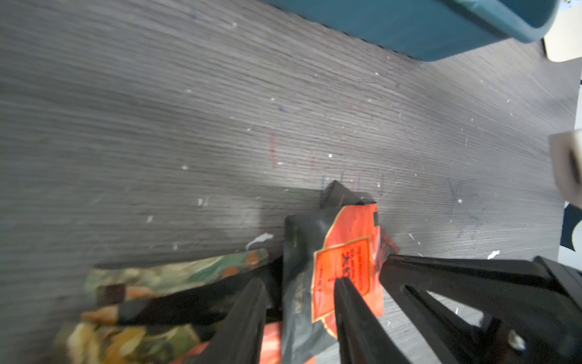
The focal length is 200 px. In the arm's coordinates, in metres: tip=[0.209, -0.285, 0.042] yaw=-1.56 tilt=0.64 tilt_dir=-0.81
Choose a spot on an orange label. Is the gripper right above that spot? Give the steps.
Orange label: pixel (344, 261)
Where the gripper would land: (289, 286)
Offset right in the picture ≈ 0.035 m
Offset up in the picture ≈ 0.005 m
Picture right, in the arm's axes = (cos(yaw), sin(yaw)) = (cos(-1.56), sin(-1.56)) = (0.011, -1.000)
Picture up, in the arm's axes = (-sin(yaw), cos(yaw)) = (1.000, 0.011)
Move = offset right * picture right + offset up * picture up = 0.035 * (0.011, -1.000) + 0.005 * (1.000, 0.011) = (0.005, -0.035) m
New position = tip + move = (0.209, -0.285) + (0.005, -0.035) = (0.214, -0.320) m
Length of the move = sqrt(0.005^2 + (-0.035)^2) = 0.035 m
Lined up (within 0.02 m)? 0.035 >= 0.02, so no
